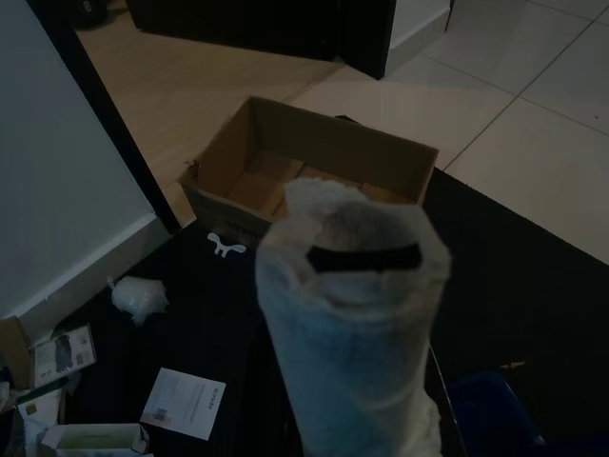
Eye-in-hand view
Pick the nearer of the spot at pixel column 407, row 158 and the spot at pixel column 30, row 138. spot at pixel column 30, row 138
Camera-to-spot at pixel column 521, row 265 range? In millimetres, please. 800
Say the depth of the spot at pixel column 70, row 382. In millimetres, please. 678
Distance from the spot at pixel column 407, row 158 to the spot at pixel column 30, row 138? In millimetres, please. 657
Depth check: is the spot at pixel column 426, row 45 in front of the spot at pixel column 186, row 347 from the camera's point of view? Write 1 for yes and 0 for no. 0
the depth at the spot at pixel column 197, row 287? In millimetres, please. 788
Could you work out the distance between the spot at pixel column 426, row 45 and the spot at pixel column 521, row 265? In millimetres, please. 1003
